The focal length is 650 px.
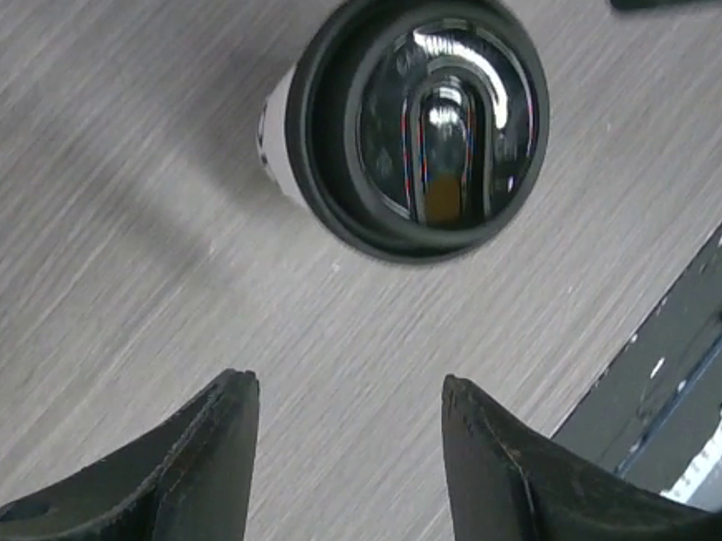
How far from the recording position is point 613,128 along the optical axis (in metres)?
0.370

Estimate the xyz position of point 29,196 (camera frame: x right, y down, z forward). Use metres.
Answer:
(-0.136, -0.030, 0.268)

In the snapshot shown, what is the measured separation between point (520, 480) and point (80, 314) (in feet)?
0.802

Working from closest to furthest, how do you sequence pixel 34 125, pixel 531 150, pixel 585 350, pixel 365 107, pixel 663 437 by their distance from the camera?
1. pixel 365 107
2. pixel 531 150
3. pixel 34 125
4. pixel 585 350
5. pixel 663 437

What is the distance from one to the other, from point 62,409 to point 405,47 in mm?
214

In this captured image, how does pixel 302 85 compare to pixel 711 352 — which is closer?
pixel 302 85

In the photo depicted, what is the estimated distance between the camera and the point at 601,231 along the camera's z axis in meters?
0.378

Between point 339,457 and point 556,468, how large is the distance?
0.261m

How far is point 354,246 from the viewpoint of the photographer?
20.4 cm

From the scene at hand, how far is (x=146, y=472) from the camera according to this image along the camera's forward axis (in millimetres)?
86

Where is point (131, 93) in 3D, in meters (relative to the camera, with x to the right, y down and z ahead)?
(-0.096, -0.074, 0.277)

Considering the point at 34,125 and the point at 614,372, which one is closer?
the point at 34,125

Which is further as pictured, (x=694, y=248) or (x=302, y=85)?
(x=694, y=248)

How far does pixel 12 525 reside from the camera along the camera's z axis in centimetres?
6.3

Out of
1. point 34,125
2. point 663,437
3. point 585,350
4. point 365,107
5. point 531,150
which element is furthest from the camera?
point 663,437

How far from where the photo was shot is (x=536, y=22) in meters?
0.343

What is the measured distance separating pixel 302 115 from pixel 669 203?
0.289 m

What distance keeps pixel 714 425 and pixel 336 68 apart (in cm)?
38.3

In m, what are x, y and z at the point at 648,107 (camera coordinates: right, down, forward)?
(0.165, -0.094, 0.377)

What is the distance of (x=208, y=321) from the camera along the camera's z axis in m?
0.302

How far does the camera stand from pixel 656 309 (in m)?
0.402

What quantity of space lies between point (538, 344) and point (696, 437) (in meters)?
0.150

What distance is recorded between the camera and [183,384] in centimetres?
30.2
